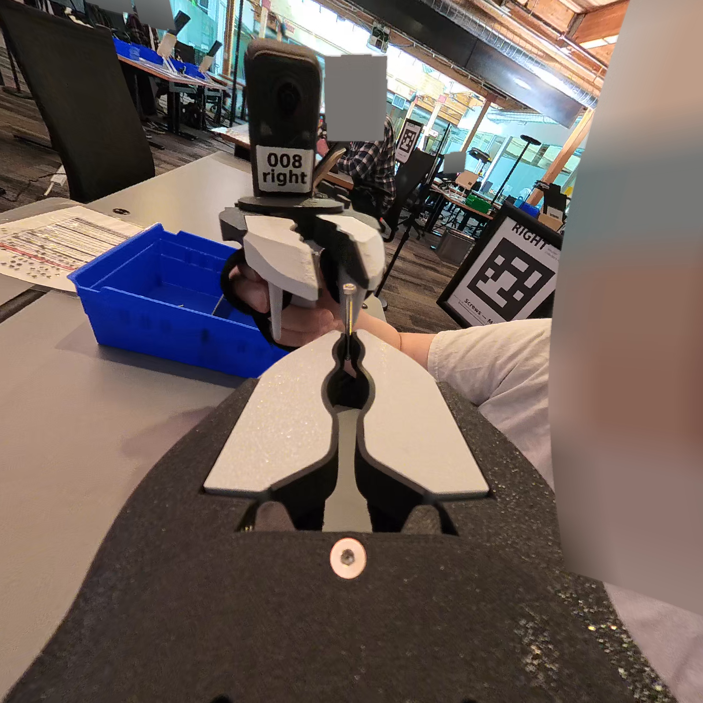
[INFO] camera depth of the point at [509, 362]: 370 millimetres
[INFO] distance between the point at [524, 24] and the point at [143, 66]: 4894 millimetres
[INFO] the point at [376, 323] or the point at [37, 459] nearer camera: the point at [37, 459]
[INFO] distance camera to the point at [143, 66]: 2787 millimetres
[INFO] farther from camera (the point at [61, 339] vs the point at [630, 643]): the point at [61, 339]
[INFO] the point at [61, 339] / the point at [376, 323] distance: 418 millimetres
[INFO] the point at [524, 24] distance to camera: 4079 millimetres
